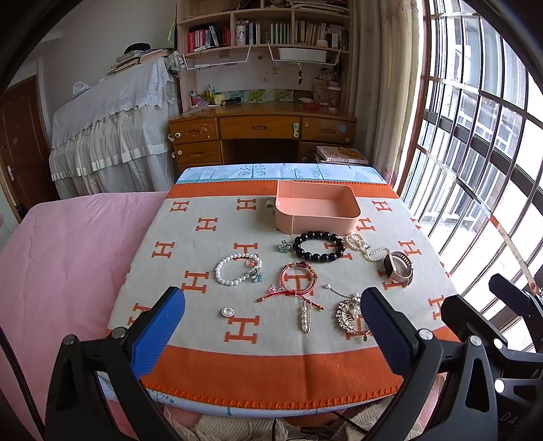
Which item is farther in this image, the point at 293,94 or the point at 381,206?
the point at 293,94

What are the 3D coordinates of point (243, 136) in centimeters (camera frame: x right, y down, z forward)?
(-16.5, -57.2, 118.3)

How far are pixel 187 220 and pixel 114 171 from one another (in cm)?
127.1

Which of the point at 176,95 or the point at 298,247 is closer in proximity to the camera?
the point at 298,247

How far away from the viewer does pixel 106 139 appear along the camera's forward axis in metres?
1.05

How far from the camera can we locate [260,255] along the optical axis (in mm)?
376

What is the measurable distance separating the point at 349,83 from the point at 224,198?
1.26m

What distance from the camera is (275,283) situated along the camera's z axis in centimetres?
33.1

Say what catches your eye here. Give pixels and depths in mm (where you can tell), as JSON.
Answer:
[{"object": "smooth pink sheet", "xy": [67, 254]}, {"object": "slim pearl-set safety-pin brooch", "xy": [305, 316], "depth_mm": 281}, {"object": "matte peach plastic tray", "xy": [315, 223], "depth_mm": 393}, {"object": "white pearl bracelet", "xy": [237, 269]}, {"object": "glossy black round-bead bracelet", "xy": [318, 246]}, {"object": "tiny grey flower charm", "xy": [282, 246], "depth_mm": 376}]

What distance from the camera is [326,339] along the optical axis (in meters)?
0.26

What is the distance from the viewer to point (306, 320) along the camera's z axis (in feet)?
0.92

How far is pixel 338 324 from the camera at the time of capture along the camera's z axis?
10.73 inches

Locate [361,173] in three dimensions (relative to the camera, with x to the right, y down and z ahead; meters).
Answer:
(0.300, -0.185, 0.620)

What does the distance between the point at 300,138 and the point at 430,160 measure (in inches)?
30.05

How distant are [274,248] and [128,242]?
508 mm

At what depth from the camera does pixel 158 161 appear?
123.4 cm

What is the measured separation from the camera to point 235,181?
578 mm

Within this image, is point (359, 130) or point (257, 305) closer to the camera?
point (257, 305)
